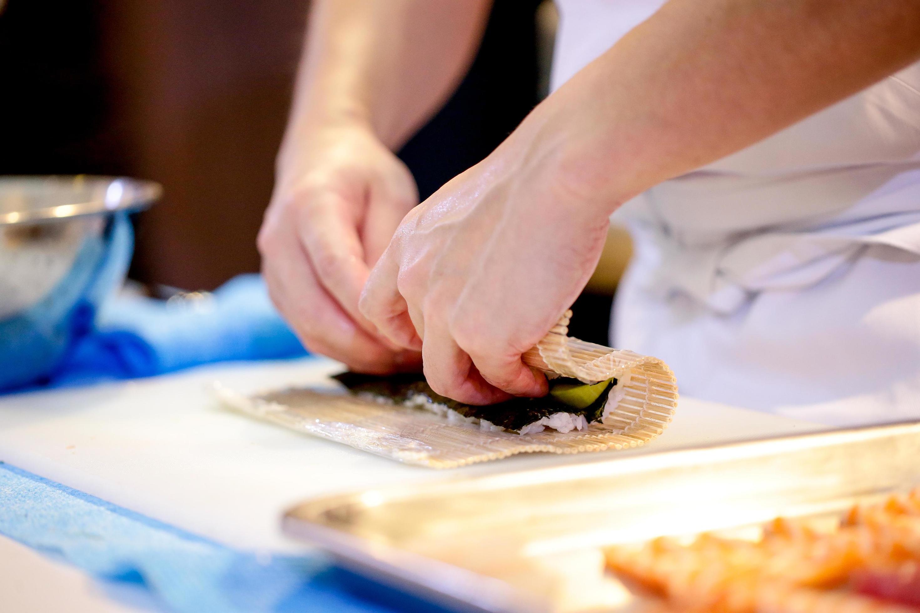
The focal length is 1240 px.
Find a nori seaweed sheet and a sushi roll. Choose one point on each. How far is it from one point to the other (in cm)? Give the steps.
Nori seaweed sheet: pixel (494, 413), depth ≈ 77.8 cm
Sushi roll: pixel (498, 416), depth ≈ 77.5 cm
Offset across the image ≈ 0.3 cm
Depth offset = 77.8 - 77.5 = 0.3 cm
Distance = √(offset across the image² + depth offset²) = √(0.3² + 0.3²) = 0.4 cm
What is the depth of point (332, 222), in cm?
87.0
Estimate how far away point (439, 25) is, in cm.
110.9
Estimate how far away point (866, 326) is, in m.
0.808
